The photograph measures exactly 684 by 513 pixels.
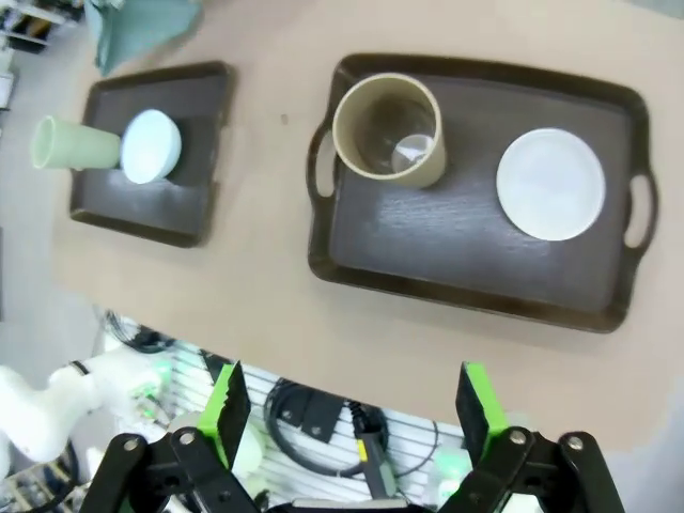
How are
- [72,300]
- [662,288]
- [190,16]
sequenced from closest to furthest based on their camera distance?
[662,288]
[190,16]
[72,300]

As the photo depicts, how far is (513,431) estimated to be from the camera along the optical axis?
0.098m

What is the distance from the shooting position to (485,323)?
43.6 cm

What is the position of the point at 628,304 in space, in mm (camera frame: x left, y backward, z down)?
(-323, -355, 44)

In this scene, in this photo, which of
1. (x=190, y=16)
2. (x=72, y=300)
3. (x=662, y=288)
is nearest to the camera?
(x=662, y=288)

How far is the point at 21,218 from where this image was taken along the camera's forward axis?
230.4 cm

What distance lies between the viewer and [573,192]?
379mm

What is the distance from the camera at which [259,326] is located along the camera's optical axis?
21.30 inches

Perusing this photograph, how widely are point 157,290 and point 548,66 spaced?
2.187ft

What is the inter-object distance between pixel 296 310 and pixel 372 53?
0.345 metres

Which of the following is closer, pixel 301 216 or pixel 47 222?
pixel 301 216

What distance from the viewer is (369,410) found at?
636 mm

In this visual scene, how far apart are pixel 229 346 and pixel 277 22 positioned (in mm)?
493

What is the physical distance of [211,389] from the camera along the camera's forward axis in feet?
2.503

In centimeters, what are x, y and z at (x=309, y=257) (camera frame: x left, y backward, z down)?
(4.2, -47.6, -1.0)

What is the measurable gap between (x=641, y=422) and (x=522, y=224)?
0.325 m

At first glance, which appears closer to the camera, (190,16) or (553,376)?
(553,376)

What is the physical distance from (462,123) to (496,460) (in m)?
0.410

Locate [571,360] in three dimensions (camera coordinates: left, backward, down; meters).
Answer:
(-0.274, -0.403, 0.115)

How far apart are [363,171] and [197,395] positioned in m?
0.688

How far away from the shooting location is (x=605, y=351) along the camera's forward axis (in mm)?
387

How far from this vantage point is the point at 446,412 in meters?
0.460

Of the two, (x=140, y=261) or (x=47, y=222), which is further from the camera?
(x=47, y=222)
